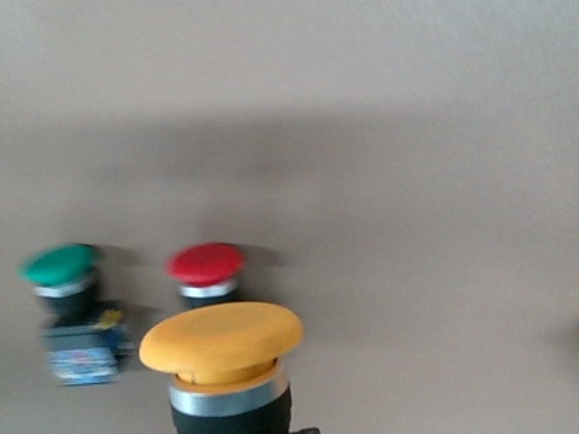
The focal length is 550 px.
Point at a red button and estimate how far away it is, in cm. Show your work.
Location: (206, 263)
Opposite edges: (168, 264), (243, 264)
Apparent size = 243 - 168 = 75 px
True size ≈ 3.9 cm
Distance = focal length * true size / apparent size = 550 * 3.9 / 75 = 28.6 cm
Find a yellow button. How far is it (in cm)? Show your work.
Location: (226, 343)
Opposite edges: (139, 351), (301, 336)
Apparent size = sqrt((301 - 139)^2 + (351 - 336)^2) = 163 px
True size ≈ 3.8 cm
Distance = focal length * true size / apparent size = 550 * 3.8 / 163 = 12.8 cm
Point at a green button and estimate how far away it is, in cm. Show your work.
Location: (58, 265)
Opposite edges: (24, 276), (95, 255)
Apparent size = sqrt((95 - 24)^2 + (276 - 255)^2) = 74 px
True size ≈ 3.8 cm
Distance = focal length * true size / apparent size = 550 * 3.8 / 74 = 28.2 cm
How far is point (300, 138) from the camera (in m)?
0.28
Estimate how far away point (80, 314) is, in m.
0.31
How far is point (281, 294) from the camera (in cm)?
30.9
